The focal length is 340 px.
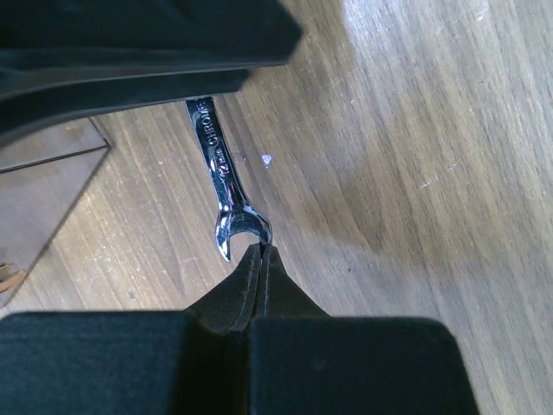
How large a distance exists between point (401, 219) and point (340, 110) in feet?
0.17

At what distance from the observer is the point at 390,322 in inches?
1.28

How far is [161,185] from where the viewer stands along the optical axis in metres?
0.20

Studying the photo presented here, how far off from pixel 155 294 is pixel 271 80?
0.556 feet

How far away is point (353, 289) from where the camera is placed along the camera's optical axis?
159mm

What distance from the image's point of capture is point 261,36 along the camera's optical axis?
96 millimetres

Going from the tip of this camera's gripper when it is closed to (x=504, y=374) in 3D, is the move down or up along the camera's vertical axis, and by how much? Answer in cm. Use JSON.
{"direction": "down", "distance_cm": 4.8}

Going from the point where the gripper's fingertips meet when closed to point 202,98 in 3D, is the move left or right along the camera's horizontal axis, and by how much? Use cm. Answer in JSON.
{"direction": "left", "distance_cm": 2.6}

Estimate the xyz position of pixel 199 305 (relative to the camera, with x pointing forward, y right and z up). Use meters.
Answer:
(0.084, -0.020, -0.023)

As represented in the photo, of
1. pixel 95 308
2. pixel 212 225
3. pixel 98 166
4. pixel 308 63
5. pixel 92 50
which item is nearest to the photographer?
pixel 92 50

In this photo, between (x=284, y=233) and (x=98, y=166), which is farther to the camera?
(x=98, y=166)

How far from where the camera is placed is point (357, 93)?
0.427 feet

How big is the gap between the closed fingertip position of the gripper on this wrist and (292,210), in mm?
26

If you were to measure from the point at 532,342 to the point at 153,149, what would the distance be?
20.0 cm

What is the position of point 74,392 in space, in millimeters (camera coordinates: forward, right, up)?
(29, -18, -16)

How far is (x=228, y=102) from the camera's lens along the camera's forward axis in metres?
0.16

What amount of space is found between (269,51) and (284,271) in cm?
6.8

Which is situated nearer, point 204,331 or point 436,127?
point 204,331

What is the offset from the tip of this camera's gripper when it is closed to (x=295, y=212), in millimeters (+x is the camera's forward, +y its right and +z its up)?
(11, 14, 18)

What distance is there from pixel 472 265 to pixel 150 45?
132 mm

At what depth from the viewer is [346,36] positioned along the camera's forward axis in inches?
4.93

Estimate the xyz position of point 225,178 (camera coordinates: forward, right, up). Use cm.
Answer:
(14.5, -2.3, 1.4)

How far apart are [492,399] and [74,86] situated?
0.20 meters

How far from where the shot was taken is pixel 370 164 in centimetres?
13.7

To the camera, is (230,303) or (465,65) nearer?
(230,303)

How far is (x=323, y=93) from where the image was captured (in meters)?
0.14

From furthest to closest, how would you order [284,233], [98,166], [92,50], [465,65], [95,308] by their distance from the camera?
[95,308]
[98,166]
[284,233]
[465,65]
[92,50]
